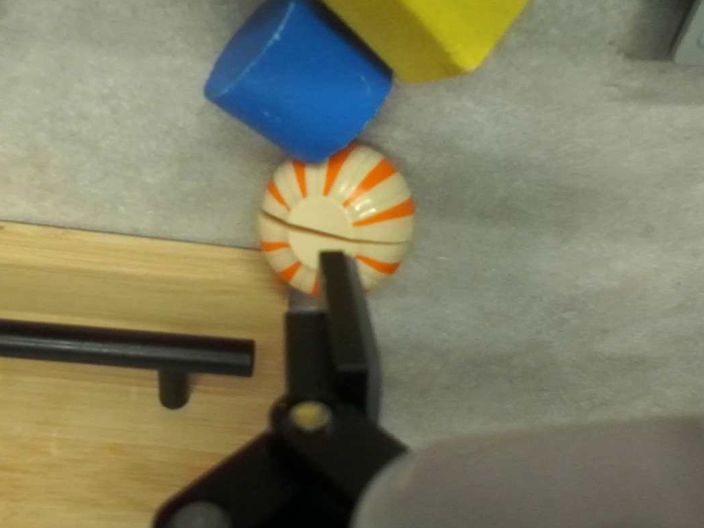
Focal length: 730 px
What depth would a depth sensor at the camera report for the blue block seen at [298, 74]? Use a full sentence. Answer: Measured from the camera, the blue block seen at [298, 74] is 8.1 in away.
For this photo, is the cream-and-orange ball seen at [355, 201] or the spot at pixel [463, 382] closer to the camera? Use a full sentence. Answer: Between the cream-and-orange ball seen at [355, 201] and the spot at pixel [463, 382], the one more in the foreground is the cream-and-orange ball seen at [355, 201].
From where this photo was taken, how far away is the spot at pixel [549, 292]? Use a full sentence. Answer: From the lens, the spot at pixel [549, 292] is about 13.2 in away.
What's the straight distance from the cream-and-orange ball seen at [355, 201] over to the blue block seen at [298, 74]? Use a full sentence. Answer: The 3D distance between the cream-and-orange ball seen at [355, 201] and the blue block seen at [298, 74] comes to 1.9 in.
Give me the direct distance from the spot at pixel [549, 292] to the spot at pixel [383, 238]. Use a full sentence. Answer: Between the spot at pixel [549, 292] and the spot at pixel [383, 238], the distance is 4.8 in.
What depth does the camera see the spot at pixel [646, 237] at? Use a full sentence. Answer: From the viewpoint of this photo, the spot at pixel [646, 237] is 12.0 in away.
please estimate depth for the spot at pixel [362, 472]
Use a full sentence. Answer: Seen from the camera, the spot at pixel [362, 472] lies at a depth of 3.8 in.
